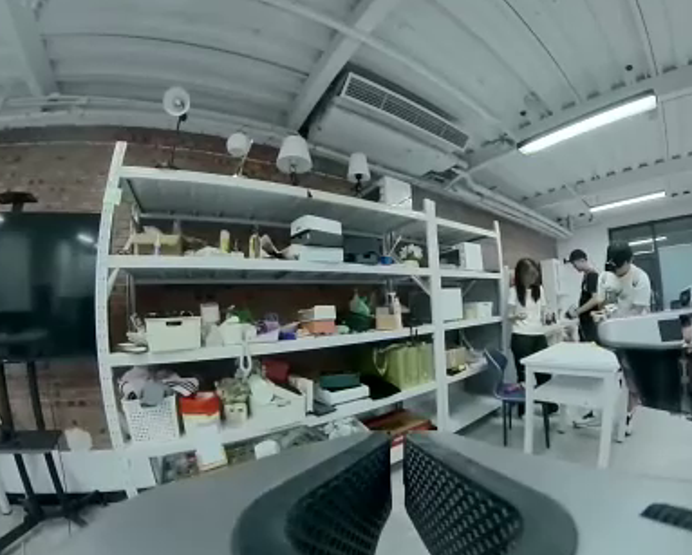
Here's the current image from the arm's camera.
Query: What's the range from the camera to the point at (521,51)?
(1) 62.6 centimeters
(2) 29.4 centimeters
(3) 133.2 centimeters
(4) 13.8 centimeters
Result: (3) 133.2 centimeters
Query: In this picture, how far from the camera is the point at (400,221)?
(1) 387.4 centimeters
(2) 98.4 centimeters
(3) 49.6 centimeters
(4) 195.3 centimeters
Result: (4) 195.3 centimeters
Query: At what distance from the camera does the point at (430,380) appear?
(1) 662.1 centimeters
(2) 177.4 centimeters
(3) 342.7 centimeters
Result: (2) 177.4 centimeters
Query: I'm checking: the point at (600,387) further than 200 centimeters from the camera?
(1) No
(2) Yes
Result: (1) No
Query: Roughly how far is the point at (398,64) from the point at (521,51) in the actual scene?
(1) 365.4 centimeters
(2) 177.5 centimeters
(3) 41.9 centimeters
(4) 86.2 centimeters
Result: (4) 86.2 centimeters
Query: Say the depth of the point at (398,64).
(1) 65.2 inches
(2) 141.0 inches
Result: (1) 65.2 inches
